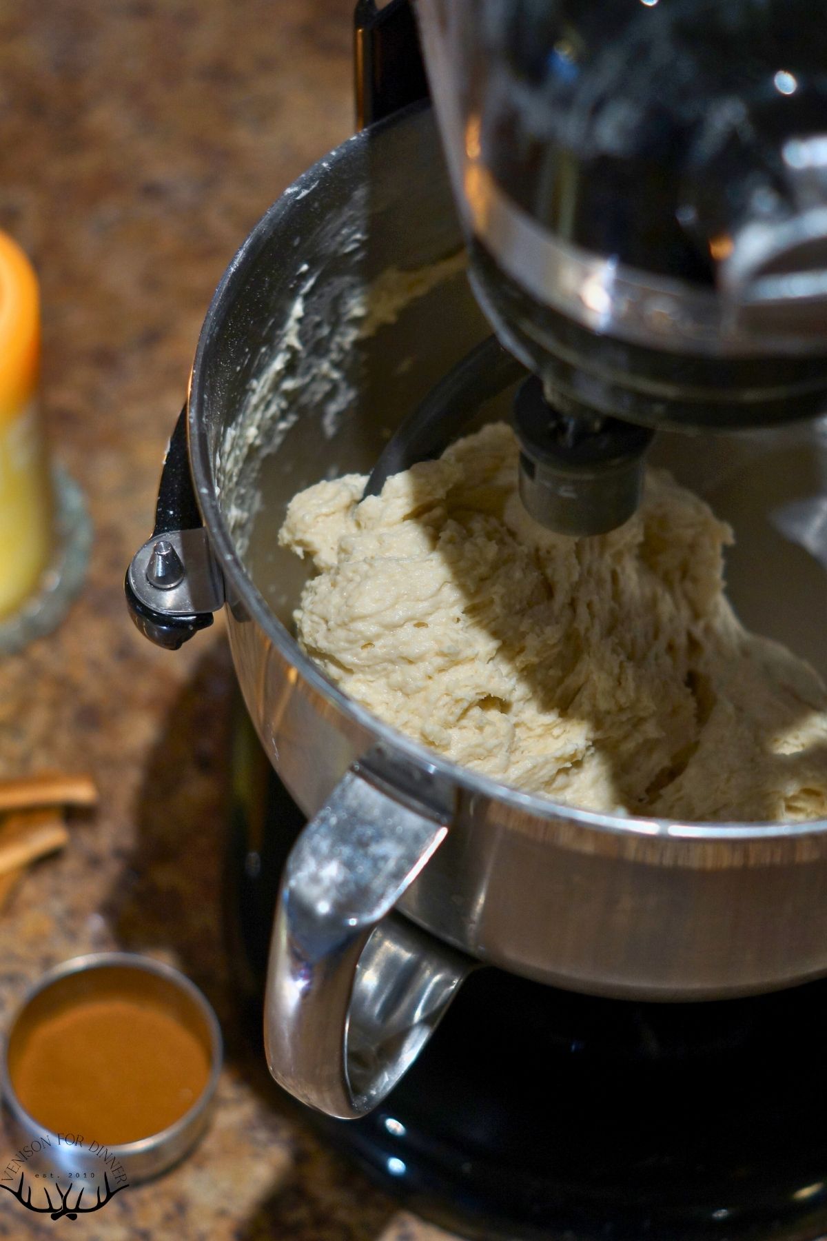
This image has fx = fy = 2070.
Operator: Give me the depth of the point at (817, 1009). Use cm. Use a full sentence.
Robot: From where the picture was taken, the point at (817, 1009) is about 61.9 cm away.
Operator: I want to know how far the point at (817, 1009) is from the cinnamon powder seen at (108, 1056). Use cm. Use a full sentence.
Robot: Going straight from the point at (817, 1009) to the cinnamon powder seen at (108, 1056) covers 21.9 cm.
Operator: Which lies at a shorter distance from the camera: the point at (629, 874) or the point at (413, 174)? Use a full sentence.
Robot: Of the point at (629, 874) and the point at (413, 174), nearest the camera position is the point at (629, 874).
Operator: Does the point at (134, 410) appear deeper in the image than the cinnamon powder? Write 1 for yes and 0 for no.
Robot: 1
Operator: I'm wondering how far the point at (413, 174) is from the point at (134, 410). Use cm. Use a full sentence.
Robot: As the crow flies, the point at (134, 410) to the point at (413, 174) is 23.1 cm.
